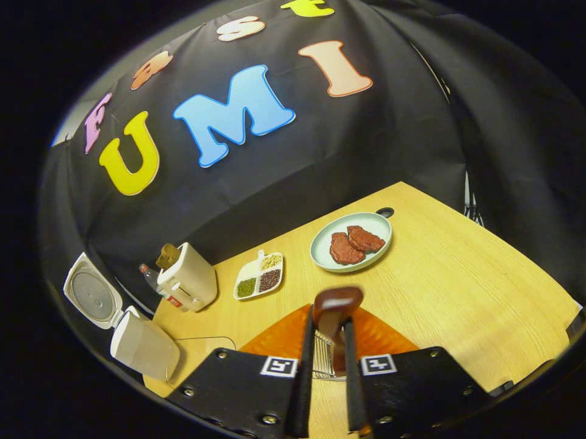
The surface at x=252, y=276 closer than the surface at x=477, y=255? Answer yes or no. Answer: No.
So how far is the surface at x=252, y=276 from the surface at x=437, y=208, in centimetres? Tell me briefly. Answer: My estimate is 50.5 cm.
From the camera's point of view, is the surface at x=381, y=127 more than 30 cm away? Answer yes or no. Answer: Yes.
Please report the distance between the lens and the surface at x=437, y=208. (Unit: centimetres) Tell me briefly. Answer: It's about 36.8 cm away.
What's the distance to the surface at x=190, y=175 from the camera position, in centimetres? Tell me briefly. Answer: About 58.1 cm.
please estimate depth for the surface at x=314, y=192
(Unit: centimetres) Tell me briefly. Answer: Approximately 61.2 cm.
